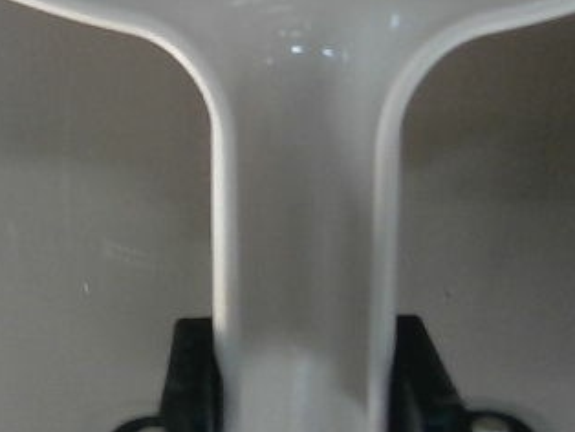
more remote of the spot at 480,346 and the dustpan handle near 308,284: spot at 480,346
straight-line distance the dustpan handle near 308,284 to the spot at 385,108 (cm): 3.5
the spot at 160,68 range from camera (cm): 20.3
camera depth of the spot at 301,240 (cm): 15.3
range to the spot at 17,79 (cm): 20.4
depth at the spot at 359,61 (cm): 14.7
camera depth of the spot at 246,410 (cm): 15.0
range to the spot at 385,108 (cm): 13.8
